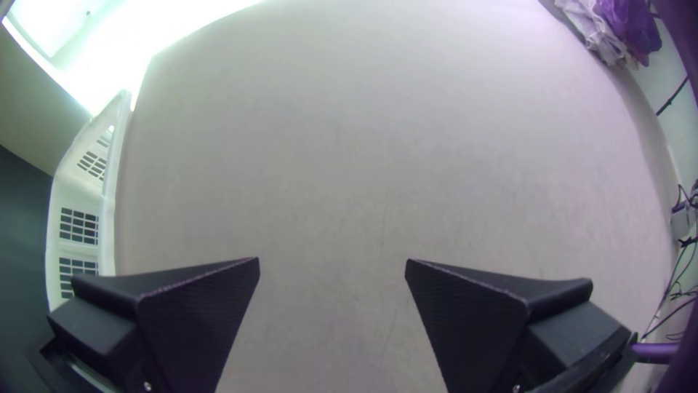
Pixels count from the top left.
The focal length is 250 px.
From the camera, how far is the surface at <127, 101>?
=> 11in.
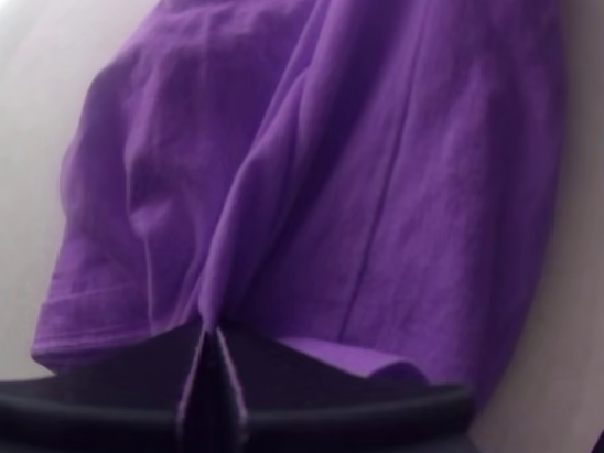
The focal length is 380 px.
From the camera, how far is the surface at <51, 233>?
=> 6in.
